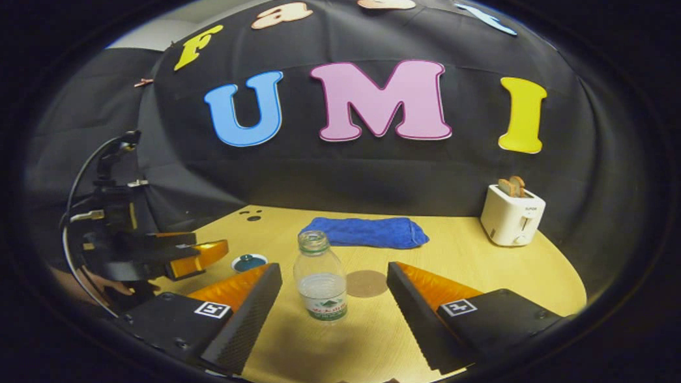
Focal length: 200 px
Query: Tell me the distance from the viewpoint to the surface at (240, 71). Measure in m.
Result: The depth is 0.483 metres.
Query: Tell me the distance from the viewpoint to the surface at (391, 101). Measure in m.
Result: The depth is 0.478 metres.
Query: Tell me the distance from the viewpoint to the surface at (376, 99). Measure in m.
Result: The depth is 0.488 metres.
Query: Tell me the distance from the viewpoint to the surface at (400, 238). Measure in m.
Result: The depth is 0.521 metres.
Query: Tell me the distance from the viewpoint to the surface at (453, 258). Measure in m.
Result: The depth is 0.404 metres.
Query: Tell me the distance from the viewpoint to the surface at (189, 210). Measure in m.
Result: The depth is 0.716 metres.
